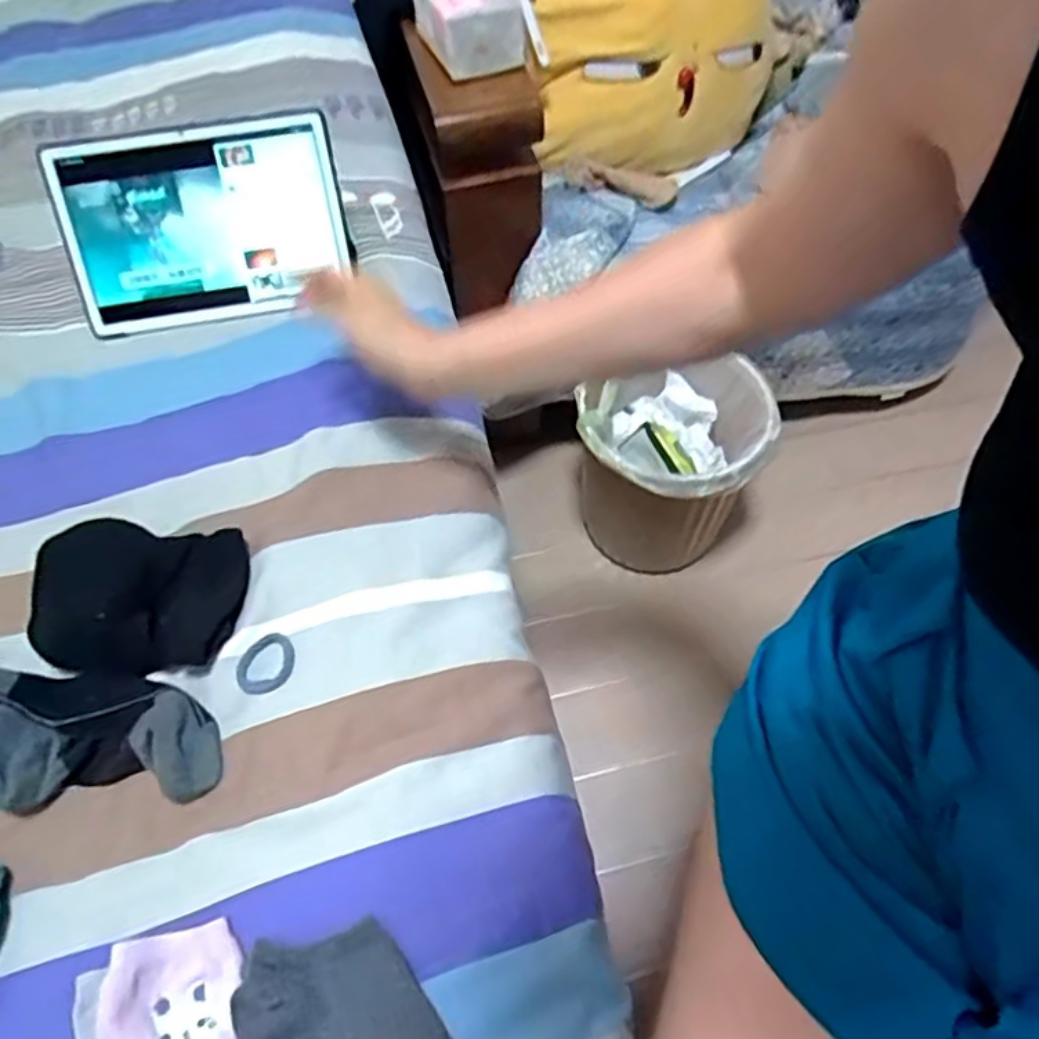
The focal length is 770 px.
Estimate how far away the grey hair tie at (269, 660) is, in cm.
49.8
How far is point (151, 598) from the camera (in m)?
0.494
